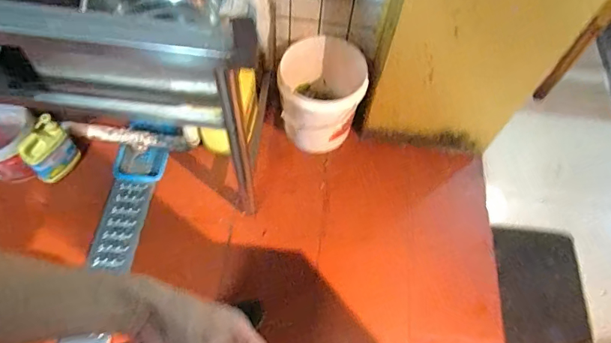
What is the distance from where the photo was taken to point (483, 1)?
115.7 cm

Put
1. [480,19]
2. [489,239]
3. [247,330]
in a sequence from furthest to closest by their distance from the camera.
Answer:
[489,239] → [480,19] → [247,330]

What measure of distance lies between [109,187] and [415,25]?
1.215 metres

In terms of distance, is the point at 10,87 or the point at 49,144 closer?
the point at 10,87

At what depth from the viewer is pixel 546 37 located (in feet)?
3.981

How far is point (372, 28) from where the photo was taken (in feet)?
4.809

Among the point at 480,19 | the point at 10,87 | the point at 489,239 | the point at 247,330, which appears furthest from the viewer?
the point at 489,239

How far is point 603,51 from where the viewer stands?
1.909 metres

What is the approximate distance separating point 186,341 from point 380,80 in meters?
1.223

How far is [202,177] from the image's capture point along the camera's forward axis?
5.161 feet

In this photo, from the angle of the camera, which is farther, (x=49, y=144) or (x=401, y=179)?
(x=401, y=179)

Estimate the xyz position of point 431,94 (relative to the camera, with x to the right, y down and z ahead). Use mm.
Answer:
(429, -263, 1461)

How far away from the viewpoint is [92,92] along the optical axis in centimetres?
104.0

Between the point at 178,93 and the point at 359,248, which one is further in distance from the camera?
the point at 359,248

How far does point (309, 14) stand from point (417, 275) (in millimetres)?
958

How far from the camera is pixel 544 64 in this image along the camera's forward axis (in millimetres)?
1280

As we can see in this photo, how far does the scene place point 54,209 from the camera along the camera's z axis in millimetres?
1577

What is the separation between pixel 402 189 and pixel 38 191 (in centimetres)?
132.1

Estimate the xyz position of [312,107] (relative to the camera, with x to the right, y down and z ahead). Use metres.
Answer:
(0.023, -0.215, 1.451)

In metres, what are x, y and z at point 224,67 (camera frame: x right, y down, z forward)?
(-0.153, -0.196, 0.813)

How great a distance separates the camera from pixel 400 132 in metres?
1.589

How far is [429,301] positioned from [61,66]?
4.136 feet

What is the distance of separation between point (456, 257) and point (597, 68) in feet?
3.979
